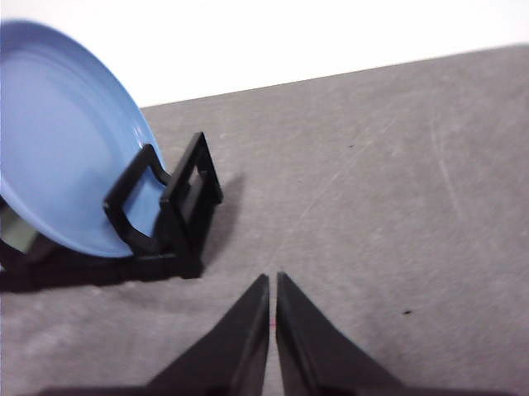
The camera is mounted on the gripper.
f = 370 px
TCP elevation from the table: 12 cm
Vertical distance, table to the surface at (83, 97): 13 cm
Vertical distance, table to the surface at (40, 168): 11 cm
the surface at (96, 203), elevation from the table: 6 cm
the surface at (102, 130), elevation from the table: 10 cm
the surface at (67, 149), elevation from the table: 10 cm
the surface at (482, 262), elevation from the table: 0 cm
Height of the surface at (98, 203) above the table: 6 cm
